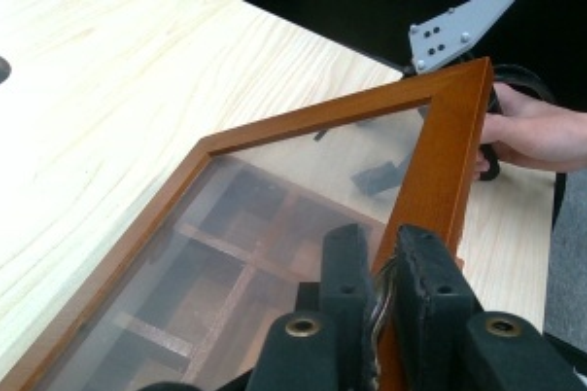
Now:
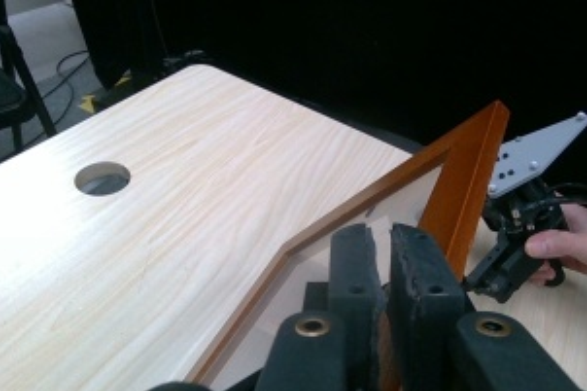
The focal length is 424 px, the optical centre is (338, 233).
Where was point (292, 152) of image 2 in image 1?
[210, 43]
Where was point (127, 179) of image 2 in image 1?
[7, 73]
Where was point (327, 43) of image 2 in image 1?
out of view
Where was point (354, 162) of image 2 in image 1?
[282, 54]
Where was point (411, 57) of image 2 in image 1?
out of view
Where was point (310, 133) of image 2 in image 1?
[230, 22]
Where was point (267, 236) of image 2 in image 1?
[182, 134]
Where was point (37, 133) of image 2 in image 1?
out of view
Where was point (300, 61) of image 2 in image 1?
out of view
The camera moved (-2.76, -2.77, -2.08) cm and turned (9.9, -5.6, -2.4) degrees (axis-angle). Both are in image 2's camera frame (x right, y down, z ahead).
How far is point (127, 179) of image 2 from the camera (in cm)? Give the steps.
Match in image 1: (7, 73)
Lens distortion: small
Without the rotation = (7, 73) rotated by (-9.9, 5.6, 2.4) degrees = (87, 149)
Parallax in x = 87 − 127 = -40 px
Pixels from centre = 87 − 338 = -251 px
Depth = (focal length × move right − pixels from centre × move ahead) / parallax = (424 × (-2.76) − (-251) × (-2.08)) / (-40) = (-1170.24 − 522.08) / (-40) = -1692.32 / (-40) = 42.3 cm
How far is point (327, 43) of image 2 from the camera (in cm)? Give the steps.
Match in image 1: out of view, so can't triangulate
Depth by eye ≈ 102.9 cm
